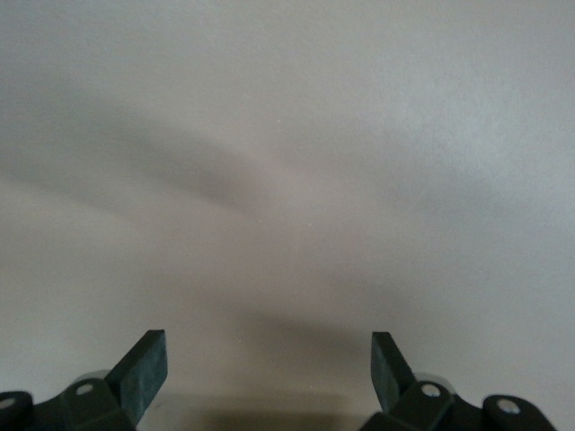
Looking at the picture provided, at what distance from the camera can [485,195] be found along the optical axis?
0.28 meters

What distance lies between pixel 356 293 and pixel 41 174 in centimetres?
26.7

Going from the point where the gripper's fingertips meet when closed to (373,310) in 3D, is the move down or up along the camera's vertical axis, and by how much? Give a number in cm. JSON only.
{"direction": "down", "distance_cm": 2.2}

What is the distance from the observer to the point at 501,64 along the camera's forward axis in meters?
0.24

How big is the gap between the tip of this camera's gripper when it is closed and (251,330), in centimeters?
16.8

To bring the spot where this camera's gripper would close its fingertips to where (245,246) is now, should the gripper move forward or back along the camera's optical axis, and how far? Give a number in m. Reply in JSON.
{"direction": "forward", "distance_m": 0.122}

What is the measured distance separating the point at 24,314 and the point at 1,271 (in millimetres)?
45

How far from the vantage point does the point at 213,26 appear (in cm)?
22.0

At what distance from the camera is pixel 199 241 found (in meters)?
0.28

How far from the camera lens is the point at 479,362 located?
35.7 cm

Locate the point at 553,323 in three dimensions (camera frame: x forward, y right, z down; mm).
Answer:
(339, 259, 102)

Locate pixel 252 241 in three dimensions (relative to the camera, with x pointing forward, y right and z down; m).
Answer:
(0.284, -0.031, 0.018)

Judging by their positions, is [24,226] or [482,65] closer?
[482,65]

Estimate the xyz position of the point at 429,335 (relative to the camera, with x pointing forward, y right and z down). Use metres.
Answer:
(0.337, 0.135, 0.113)

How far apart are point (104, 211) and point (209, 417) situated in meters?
0.25

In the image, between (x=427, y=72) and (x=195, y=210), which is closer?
(x=427, y=72)

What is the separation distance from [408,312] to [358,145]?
16.8cm

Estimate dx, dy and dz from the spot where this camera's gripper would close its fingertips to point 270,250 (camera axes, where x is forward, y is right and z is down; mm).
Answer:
(125, -6, -36)

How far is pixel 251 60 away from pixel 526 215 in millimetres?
251

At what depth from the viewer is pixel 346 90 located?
0.24 metres

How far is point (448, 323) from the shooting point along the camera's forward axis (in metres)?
0.33

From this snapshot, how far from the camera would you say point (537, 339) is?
1.138 feet

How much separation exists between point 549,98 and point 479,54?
0.07 metres

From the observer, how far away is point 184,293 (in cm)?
30.2

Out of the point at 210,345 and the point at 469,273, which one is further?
the point at 210,345

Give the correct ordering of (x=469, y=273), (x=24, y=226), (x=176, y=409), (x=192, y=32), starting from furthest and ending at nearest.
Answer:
1. (x=176, y=409)
2. (x=469, y=273)
3. (x=24, y=226)
4. (x=192, y=32)

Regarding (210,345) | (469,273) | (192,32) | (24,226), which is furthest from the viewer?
(210,345)
